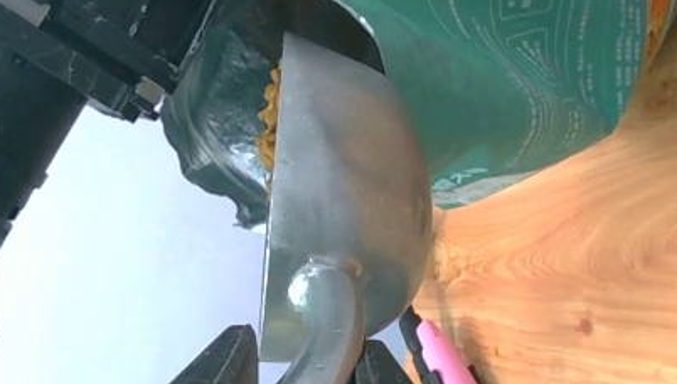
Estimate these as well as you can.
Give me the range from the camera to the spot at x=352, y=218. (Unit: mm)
Close to 159 mm.
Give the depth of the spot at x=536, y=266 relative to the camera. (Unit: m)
It's roughly 0.605 m from the lens.
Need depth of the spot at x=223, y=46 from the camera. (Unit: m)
Around 0.316 m.
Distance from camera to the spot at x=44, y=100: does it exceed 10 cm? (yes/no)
Yes.
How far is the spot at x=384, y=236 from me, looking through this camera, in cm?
The depth is 16.2 cm.
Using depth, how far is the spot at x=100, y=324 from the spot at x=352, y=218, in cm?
Approximately 71.9 cm.
